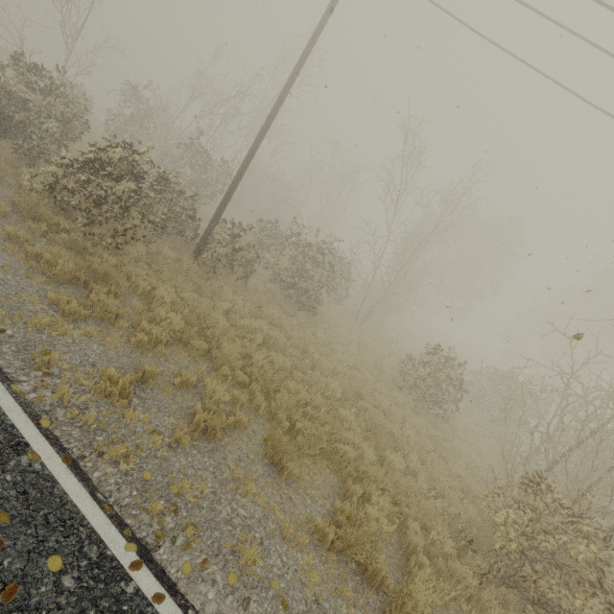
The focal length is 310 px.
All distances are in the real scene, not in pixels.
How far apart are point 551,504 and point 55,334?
9.94 metres

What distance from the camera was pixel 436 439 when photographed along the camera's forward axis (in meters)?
10.2

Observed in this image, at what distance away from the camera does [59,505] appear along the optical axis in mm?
3328

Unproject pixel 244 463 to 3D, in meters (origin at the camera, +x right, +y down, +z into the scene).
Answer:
(-1.10, 2.75, 5.39)

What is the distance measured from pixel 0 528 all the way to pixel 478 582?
7.59 metres

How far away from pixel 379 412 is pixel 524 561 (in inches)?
178

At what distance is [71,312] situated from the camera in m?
5.94

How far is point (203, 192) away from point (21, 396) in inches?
638

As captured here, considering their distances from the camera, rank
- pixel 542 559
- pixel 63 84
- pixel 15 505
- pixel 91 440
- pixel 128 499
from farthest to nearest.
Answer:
pixel 63 84 > pixel 542 559 > pixel 91 440 > pixel 128 499 > pixel 15 505

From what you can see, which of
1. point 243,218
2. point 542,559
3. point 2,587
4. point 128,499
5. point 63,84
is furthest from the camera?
point 243,218

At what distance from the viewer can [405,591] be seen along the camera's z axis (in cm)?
430

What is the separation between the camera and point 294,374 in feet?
30.0

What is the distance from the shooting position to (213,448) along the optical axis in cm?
530

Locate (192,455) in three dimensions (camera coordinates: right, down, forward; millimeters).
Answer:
(-1850, 2391, 4953)

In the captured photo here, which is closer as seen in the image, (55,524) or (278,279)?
(55,524)

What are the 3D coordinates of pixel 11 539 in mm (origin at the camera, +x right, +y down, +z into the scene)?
(-2776, 2189, 2889)

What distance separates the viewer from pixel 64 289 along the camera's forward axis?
656cm

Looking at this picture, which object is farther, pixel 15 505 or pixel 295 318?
pixel 295 318

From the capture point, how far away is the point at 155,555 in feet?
11.6

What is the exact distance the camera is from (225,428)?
5848 mm

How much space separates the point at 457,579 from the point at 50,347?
330 inches

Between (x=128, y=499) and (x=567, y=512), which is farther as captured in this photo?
(x=567, y=512)

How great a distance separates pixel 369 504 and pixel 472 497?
5.16 meters
